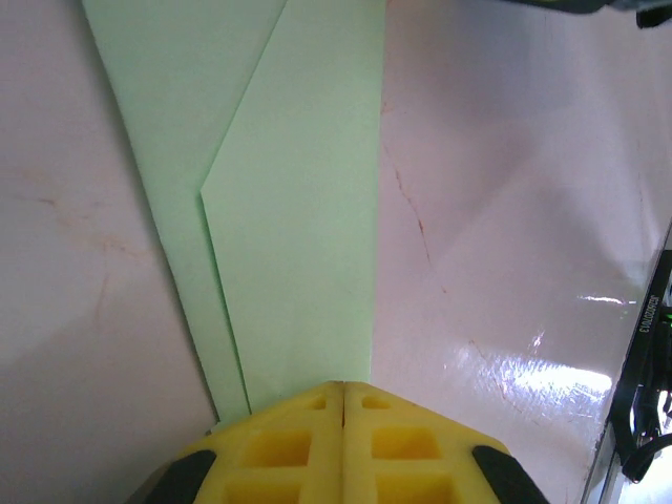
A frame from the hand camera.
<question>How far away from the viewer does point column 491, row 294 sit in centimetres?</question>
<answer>15.1 cm</answer>
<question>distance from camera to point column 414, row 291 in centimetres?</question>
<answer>11.9 cm</answer>
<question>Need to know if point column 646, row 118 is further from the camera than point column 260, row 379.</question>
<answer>yes</answer>
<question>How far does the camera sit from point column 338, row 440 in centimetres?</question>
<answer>6.7 cm</answer>
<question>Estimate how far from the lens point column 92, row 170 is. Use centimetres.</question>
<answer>6.3 cm</answer>
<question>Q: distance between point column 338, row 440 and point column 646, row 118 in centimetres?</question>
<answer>36.6 cm</answer>
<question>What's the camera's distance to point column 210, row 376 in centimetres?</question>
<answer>7.7 cm</answer>
